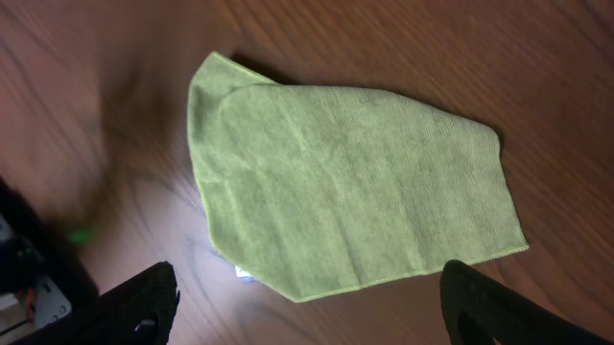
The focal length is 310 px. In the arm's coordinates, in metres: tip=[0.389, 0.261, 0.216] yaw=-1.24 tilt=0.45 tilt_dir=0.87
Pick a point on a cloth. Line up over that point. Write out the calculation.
Cloth: pixel (350, 180)
Spot straight below the gripper: (358, 198)
Gap right in the picture: about -0.009 m
Gap up in the picture: about 0.018 m
Picture right, in the arm's axes = (cos(yaw), sin(yaw)) = (cos(-1.24), sin(-1.24)) = (0.325, -0.946)
Picture up, in the arm's axes = (-sin(yaw), cos(yaw)) = (0.946, 0.325)
Move = gap right * picture right + gap up * picture up = -0.009 * (0.325, -0.946) + 0.018 * (0.946, 0.325) = (0.014, 0.014) m
Goal = tip + move = (0.389, 0.261) + (0.014, 0.014) = (0.403, 0.275) m
Distance to move = sqrt(0.014^2 + 0.014^2) = 0.01980 m
Lined up before the move (within 0.02 m)? 0.01980 < 0.02, so yes
